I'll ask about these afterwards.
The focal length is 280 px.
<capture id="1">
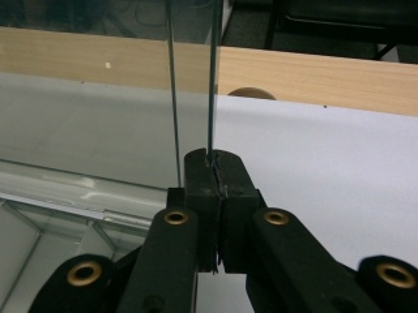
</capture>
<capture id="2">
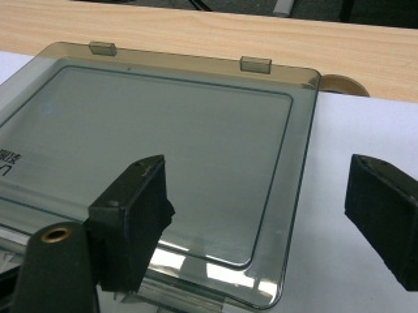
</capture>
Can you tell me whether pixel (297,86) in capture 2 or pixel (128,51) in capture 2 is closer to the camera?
Pixel (297,86) in capture 2
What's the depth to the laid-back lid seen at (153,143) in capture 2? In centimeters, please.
17.7 cm
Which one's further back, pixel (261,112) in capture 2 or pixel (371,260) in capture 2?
Pixel (261,112) in capture 2
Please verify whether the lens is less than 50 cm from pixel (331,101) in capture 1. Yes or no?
Yes
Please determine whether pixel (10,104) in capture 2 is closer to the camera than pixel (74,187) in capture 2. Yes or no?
No
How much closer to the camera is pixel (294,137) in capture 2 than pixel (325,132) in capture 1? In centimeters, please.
5.3 cm
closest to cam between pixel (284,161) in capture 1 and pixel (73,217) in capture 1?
Pixel (73,217) in capture 1
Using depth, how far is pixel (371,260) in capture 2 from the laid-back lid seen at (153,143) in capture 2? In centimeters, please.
13.3 cm
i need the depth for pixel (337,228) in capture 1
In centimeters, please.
17.0 cm
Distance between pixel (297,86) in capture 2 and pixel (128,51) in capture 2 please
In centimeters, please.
12.5 cm
